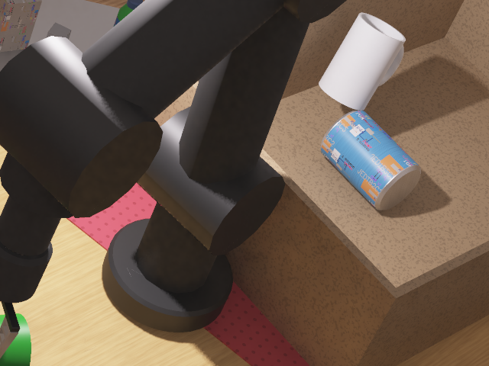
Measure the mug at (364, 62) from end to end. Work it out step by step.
Actual span ≈ 11.8 cm
Opposite edges: (341, 103), (387, 24)
Span in pixels = √((387 - 341)² + (103 - 24)²) = 91 px
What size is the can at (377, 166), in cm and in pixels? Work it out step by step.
Actual span ≈ 12.4 cm
Opposite edges: (334, 123), (406, 195)
Span in pixels = √((406 - 334)² + (195 - 123)²) = 102 px
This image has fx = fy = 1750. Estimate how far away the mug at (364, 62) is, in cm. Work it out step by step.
Distance from the camera = focal length × actual span / span in pixels = 1750 × 11.8 / 91 = 226.9 cm
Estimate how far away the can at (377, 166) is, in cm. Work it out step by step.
Distance from the camera = focal length × actual span / span in pixels = 1750 × 12.4 / 102 = 212.7 cm
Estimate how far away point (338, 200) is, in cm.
212.5
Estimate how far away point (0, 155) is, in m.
2.003
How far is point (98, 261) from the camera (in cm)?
193.7
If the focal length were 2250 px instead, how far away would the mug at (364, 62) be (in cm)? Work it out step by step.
Distance from the camera = focal length × actual span / span in pixels = 2250 × 11.8 / 91 = 291.8 cm
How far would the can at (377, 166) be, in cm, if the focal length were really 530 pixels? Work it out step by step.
Distance from the camera = focal length × actual span / span in pixels = 530 × 12.4 / 102 = 64.4 cm
